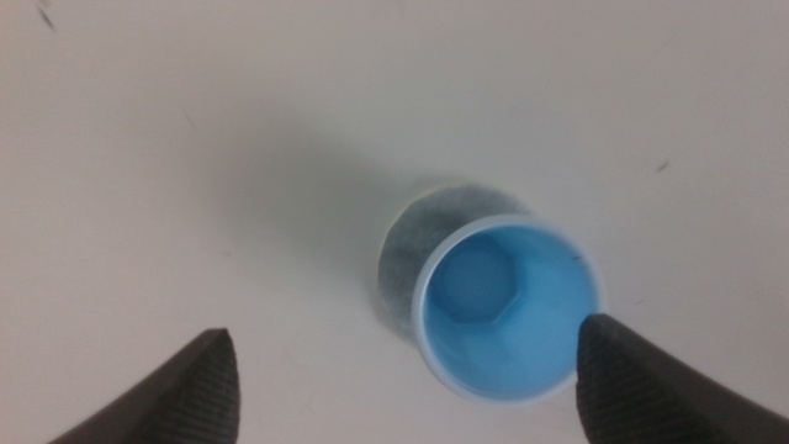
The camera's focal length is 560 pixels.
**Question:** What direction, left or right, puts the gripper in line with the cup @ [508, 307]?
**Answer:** right

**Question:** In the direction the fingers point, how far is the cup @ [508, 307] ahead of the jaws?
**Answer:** 5.3 in

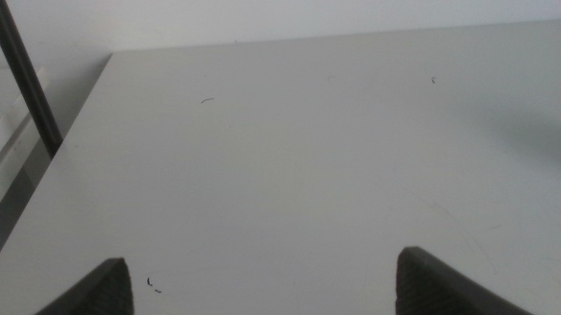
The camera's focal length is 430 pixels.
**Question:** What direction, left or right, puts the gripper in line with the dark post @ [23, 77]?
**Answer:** left

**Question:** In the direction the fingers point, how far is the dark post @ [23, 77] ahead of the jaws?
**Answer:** 12.6 in

